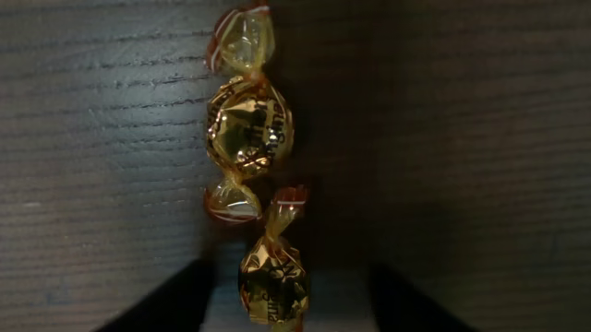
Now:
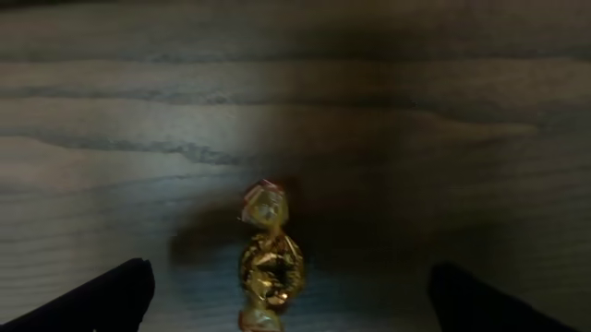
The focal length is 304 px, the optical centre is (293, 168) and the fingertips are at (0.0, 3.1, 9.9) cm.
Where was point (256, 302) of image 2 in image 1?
[226, 171]
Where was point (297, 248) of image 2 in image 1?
[284, 101]
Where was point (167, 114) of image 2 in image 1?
out of view
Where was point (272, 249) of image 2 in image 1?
[249, 94]
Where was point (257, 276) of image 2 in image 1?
[227, 128]
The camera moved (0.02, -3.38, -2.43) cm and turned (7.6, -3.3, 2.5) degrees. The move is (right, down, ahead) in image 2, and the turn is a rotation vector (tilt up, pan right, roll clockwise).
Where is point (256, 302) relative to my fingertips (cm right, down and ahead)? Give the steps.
In image 1: (226, 171)
Lens distortion: small
Corrected for the turn = (226, 171) rotated by (-7.6, 3.3, -2.5) degrees = (245, 214)
Disparity in y = 214 − 302 = -88 px
Pixels from centre = 214 − 168 = 46 px
Depth = (focal length × move down − pixels from centre × move ahead) ÷ disparity = (304 × (-3.38) − 46 × (-2.43)) ÷ (-88) = (-1027.52 − (-111.78)) ÷ (-88) = -915.74 ÷ (-88) = 10.4 cm
Right of the camera = (x − centre x) × depth ÷ focal length = (256 − 293) × 10.4 ÷ 304 = -1.3 cm
Down from the camera = (y − centre y) × depth ÷ focal length = (302 − 168) × 10.4 ÷ 304 = 4.6 cm
Offset = (right, down, depth) − fingertips = (-1.3, 4.6, 10.4) − (0.0, 3.1, 9.9) = (-1.3, 1.5, 0.5) cm
Would closing now pinch that exact spot? maybe
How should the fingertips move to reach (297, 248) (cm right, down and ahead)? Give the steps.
In image 1: (284, 101)
Lens distortion: small
Corrected for the turn = (284, 101) rotated by (-7.6, 3.3, -2.5) degrees = (300, 142)
Disparity in y = 142 − 248 = -106 px
Pixels from centre = 142 − 168 = -26 px
Depth = (focal length × move down − pixels from centre × move ahead) ÷ disparity = (304 × (-3.38) − (-26) × (-2.43)) ÷ (-106) = (-1027.52 − 63.18) ÷ (-106) = -1090.7 ÷ (-106) = 10.3 cm
Right of the camera = (x − centre x) × depth ÷ focal length = (297 − 293) × 10.3 ÷ 304 = 0.1 cm
Down from the camera = (y − centre y) × depth ÷ focal length = (248 − 168) × 10.3 ÷ 304 = 2.7 cm
Offset = (right, down, depth) − fingertips = (0.1, 2.7, 10.3) − (0.0, 3.1, 9.9) = (0.1, -0.4, 0.4) cm
Would closing now pinch that exact spot? yes
